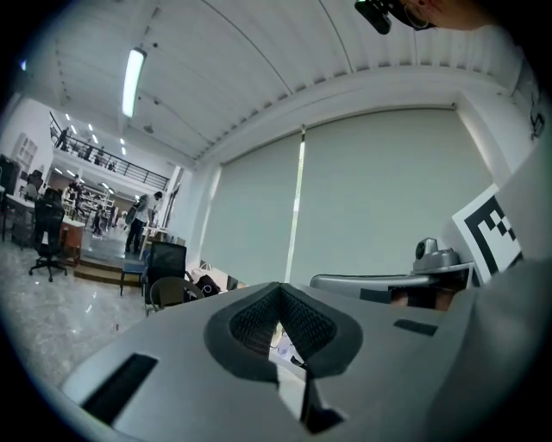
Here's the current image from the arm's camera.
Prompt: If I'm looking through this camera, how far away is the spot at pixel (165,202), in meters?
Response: About 4.336 meters from the camera.

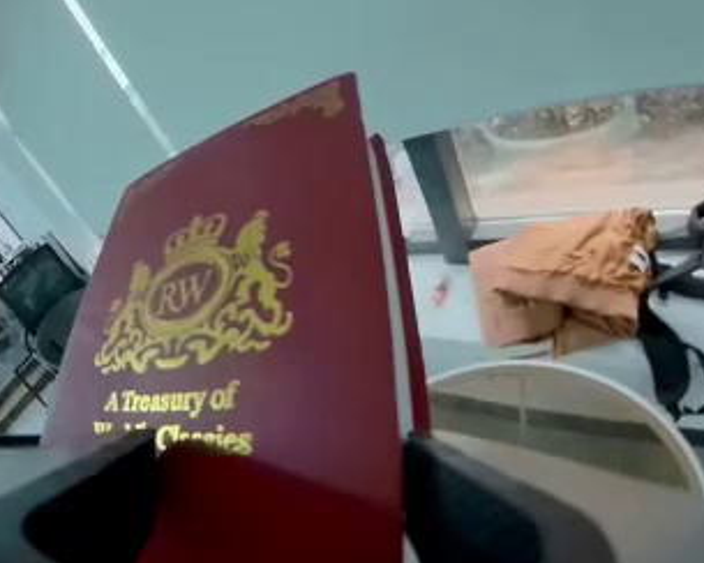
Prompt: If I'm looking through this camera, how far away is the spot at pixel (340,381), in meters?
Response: About 0.086 meters from the camera.

